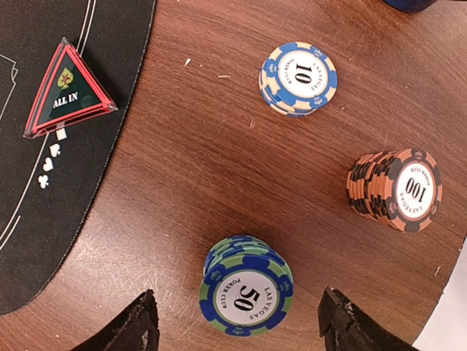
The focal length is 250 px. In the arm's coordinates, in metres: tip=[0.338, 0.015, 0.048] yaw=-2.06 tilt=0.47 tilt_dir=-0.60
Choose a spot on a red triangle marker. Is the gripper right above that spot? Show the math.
Red triangle marker: at (70, 98)
Going straight down, the gripper lands at: (240, 305)
Error right in the image: about -0.099 m
Error up in the image: about 0.103 m
Image right, in the arm's axes = (cos(yaw), sin(yaw)) = (cos(-2.06), sin(-2.06)) = (-0.470, -0.883)
Image up, in the arm's axes = (-sin(yaw), cos(yaw)) = (0.883, -0.470)
Move = error right * image right + error up * image up = -0.099 * (-0.470, -0.883) + 0.103 * (0.883, -0.470) = (0.137, 0.039) m
New position = tip + move = (0.338, 0.015) + (0.137, 0.039) = (0.475, 0.054) m
Length of the move = sqrt(0.137^2 + 0.039^2) = 0.142 m
Lined up (within 0.02 m)? 0.142 >= 0.02, so no
